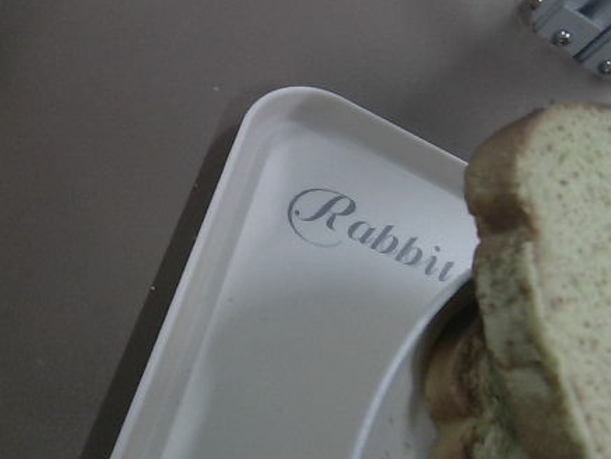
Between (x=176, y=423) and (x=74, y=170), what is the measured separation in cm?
9.2

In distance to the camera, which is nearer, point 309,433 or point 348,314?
point 309,433

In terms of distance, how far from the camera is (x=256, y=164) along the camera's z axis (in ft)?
0.814

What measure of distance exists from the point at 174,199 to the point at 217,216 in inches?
0.70

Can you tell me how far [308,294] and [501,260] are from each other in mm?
92

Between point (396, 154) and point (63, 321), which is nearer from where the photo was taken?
point (63, 321)

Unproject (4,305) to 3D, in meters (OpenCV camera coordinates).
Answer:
(-0.090, 0.023, 0.191)

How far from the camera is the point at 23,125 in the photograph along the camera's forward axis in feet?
0.719

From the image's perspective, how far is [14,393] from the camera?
182mm

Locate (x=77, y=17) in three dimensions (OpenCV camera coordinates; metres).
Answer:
(-0.087, -0.081, 0.248)

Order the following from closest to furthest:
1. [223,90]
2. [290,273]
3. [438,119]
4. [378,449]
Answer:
[378,449]
[290,273]
[223,90]
[438,119]

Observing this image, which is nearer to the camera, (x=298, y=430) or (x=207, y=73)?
(x=298, y=430)

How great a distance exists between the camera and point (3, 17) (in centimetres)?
23.5

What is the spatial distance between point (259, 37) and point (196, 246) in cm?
11.2

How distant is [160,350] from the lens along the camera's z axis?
0.198 meters

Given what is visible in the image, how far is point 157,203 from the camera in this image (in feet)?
0.747

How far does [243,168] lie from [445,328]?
9.9cm

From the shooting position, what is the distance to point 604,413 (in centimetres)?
14.6

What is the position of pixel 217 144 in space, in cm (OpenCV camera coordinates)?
(-3.4, -3.2, 25.0)

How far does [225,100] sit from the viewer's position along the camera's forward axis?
0.261 meters

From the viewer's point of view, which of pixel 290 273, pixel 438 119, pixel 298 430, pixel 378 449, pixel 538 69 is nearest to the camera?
pixel 378 449

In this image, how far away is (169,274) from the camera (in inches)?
8.59

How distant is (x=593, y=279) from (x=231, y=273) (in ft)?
0.386
